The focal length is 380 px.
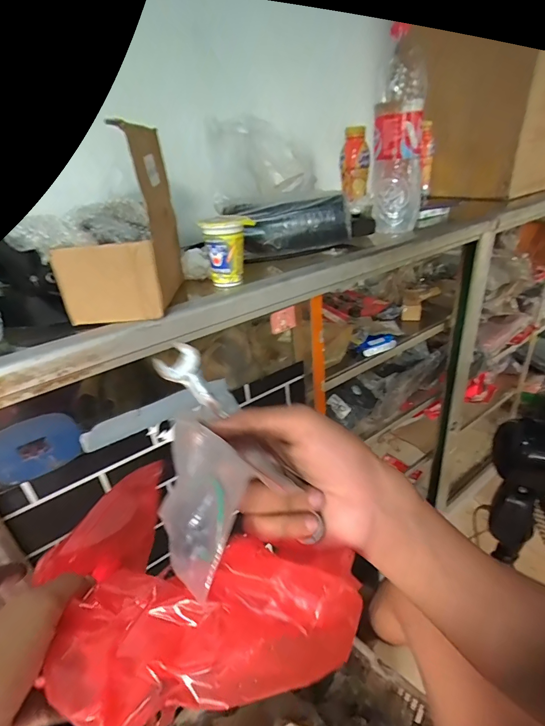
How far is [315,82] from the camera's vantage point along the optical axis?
1.005 metres

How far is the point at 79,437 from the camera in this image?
0.459m

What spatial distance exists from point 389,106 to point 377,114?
43 millimetres

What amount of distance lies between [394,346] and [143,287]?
598 millimetres

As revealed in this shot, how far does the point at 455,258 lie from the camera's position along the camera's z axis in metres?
1.089

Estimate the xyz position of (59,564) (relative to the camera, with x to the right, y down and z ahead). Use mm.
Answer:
(-141, 134, 255)

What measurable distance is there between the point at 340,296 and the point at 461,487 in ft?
2.978

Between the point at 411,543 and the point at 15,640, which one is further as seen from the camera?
the point at 411,543

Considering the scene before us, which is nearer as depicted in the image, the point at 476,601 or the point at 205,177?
the point at 476,601

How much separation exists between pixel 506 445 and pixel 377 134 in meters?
0.617

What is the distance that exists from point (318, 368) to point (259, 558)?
1.627 ft

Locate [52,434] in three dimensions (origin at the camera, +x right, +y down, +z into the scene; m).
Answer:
(-0.254, 0.082, 0.443)

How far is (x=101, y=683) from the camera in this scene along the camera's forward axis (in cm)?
17.6

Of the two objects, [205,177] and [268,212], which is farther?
[205,177]

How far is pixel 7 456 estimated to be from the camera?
1.381 feet

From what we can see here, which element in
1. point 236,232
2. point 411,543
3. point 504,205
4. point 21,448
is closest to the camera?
point 411,543

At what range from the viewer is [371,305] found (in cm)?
102.0

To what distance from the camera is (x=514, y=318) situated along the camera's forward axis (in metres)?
1.092

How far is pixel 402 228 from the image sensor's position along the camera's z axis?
2.530 feet

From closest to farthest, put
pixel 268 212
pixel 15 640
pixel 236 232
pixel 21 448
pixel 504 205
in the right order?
pixel 15 640, pixel 21 448, pixel 236 232, pixel 268 212, pixel 504 205

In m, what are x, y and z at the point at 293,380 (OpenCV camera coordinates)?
(0.036, 0.029, 0.645)

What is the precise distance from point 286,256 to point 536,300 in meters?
1.150

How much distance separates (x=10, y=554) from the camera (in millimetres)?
440
